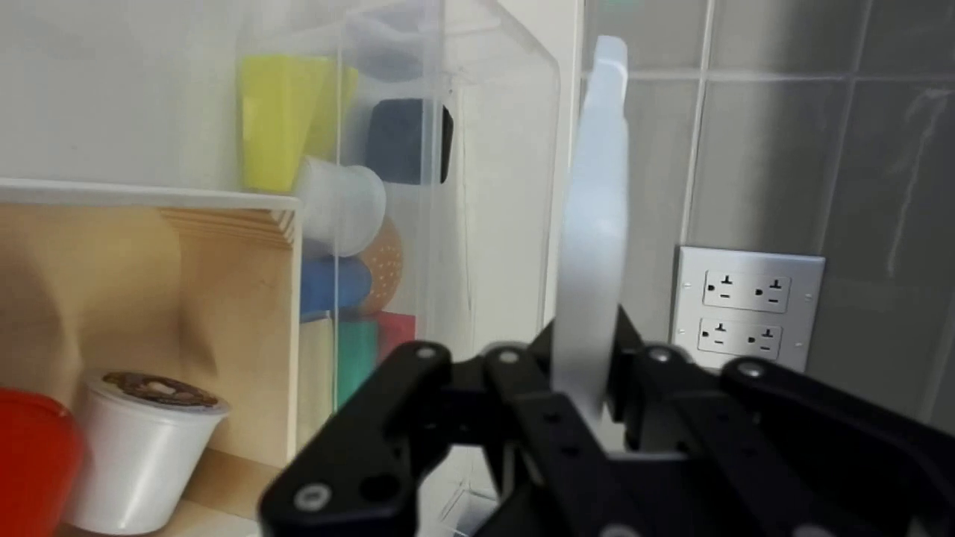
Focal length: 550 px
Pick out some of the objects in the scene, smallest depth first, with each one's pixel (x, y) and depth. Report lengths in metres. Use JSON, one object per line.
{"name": "red plastic cup", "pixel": [42, 445], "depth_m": 0.149}
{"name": "white plastic cup", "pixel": [145, 435], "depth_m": 0.186}
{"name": "wooden box", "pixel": [198, 289], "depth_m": 0.233}
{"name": "yellow plastic cup", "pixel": [290, 107], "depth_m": 0.244}
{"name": "white plastic cup", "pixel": [344, 208], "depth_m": 0.272}
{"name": "dark blue object", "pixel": [318, 283], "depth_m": 0.288}
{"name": "orange round object", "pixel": [383, 258], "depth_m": 0.316}
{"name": "green block", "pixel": [357, 341], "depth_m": 0.330}
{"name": "dark blue object", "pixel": [394, 142], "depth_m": 0.345}
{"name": "white electrical outlet", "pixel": [728, 305], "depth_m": 0.485}

